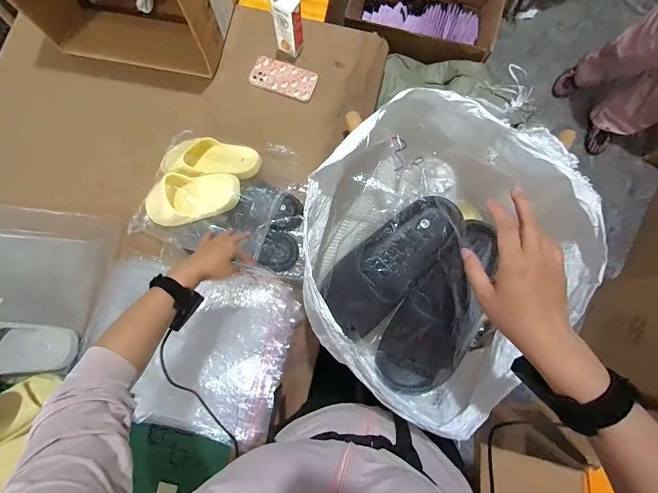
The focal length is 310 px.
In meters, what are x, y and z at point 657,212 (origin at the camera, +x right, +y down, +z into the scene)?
(1.247, -0.128, 1.195)

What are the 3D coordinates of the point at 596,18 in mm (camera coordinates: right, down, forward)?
(1185, -1010, 1394)

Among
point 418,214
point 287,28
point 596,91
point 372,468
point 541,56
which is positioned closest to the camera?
point 372,468

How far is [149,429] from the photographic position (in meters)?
0.618

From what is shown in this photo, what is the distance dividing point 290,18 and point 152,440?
91.3cm

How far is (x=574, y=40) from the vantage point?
1423mm

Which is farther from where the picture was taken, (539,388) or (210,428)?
(210,428)

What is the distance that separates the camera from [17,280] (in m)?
0.689

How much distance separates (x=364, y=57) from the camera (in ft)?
2.534

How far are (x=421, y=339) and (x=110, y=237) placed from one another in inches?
27.23

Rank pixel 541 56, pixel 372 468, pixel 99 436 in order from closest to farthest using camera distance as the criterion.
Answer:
pixel 372 468
pixel 99 436
pixel 541 56

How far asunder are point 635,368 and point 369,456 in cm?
116.8

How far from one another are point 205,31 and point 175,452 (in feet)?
2.870

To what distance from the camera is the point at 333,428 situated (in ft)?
1.364

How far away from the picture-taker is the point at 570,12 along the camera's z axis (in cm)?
144.5

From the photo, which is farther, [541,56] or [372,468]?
[541,56]

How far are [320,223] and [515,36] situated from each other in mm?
1596

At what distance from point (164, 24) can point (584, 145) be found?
5.126ft

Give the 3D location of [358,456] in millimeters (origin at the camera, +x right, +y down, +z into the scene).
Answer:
(25, 183, 274)

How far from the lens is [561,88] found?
134.9 centimetres

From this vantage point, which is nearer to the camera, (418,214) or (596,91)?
(418,214)

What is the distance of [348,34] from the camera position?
789 mm

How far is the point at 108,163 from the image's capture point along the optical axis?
0.723 meters
